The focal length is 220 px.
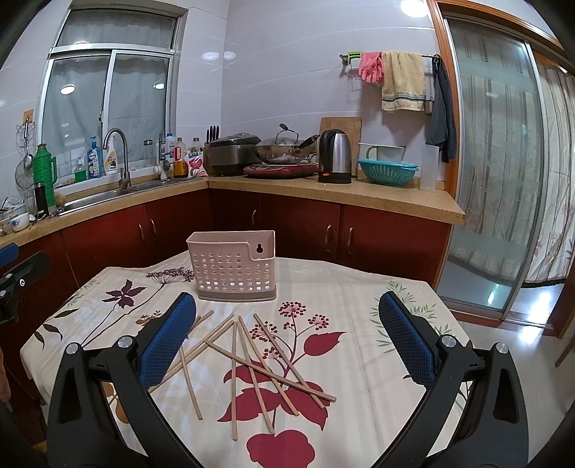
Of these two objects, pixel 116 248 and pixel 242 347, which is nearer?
pixel 242 347

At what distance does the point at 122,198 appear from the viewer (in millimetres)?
712

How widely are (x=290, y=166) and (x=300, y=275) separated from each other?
0.606m

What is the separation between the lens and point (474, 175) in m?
0.989

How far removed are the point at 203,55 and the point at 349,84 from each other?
1.269 m

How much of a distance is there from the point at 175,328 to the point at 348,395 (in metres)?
0.296

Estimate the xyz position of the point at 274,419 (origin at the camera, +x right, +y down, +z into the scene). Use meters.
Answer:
(-0.019, 0.254, 0.222)

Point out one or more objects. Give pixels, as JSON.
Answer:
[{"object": "sliding glass door", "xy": [495, 162]}]

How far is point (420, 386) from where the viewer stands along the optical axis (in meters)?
0.242

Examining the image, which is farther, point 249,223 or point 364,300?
point 249,223

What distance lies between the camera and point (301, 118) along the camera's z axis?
1.306m

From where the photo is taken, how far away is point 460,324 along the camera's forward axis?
1.097m

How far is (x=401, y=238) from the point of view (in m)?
0.653

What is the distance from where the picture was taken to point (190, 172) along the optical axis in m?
1.244

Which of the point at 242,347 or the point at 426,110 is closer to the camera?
the point at 242,347

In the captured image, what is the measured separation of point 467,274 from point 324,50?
1802 millimetres

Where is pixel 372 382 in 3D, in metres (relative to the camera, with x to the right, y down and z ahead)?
(0.133, 0.235, 0.271)

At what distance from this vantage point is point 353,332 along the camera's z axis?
1.265 feet
